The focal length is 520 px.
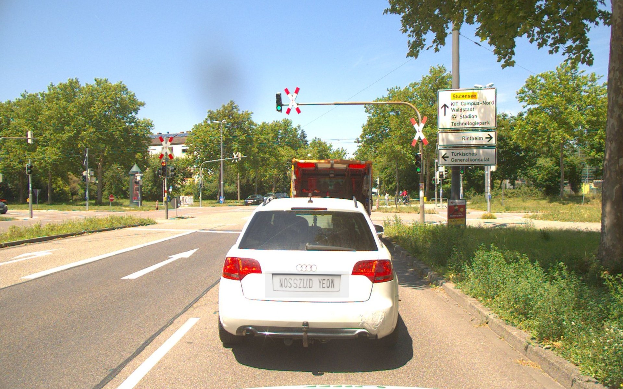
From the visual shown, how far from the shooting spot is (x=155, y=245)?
14843 mm

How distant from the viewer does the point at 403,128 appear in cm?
6174

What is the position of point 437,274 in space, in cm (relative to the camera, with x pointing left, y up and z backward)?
(-213, -140, -924)

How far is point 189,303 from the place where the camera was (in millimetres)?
7125

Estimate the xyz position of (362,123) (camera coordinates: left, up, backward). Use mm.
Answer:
(-6026, 8464, -68996)

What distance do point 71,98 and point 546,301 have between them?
2857 inches

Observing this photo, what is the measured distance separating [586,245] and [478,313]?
3436 millimetres

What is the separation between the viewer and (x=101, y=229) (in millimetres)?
20018

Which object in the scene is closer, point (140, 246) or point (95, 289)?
point (95, 289)

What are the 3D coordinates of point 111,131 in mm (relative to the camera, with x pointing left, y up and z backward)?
(25749, 7171, -65705)

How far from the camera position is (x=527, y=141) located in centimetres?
5517

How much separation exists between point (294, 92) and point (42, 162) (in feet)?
182

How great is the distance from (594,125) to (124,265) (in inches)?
1999

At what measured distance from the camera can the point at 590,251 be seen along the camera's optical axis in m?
8.41

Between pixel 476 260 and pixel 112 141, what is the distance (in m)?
65.0

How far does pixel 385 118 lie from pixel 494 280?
2485 inches

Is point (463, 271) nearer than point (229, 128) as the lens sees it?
Yes

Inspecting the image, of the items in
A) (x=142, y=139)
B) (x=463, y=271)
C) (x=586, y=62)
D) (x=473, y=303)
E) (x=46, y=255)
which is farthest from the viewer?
(x=142, y=139)

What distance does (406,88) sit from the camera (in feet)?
200

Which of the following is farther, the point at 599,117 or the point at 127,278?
the point at 599,117

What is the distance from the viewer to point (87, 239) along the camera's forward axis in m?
17.0

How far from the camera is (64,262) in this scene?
37.0 ft

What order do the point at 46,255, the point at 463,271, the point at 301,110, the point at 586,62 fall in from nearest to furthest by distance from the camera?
the point at 463,271 < the point at 586,62 < the point at 46,255 < the point at 301,110
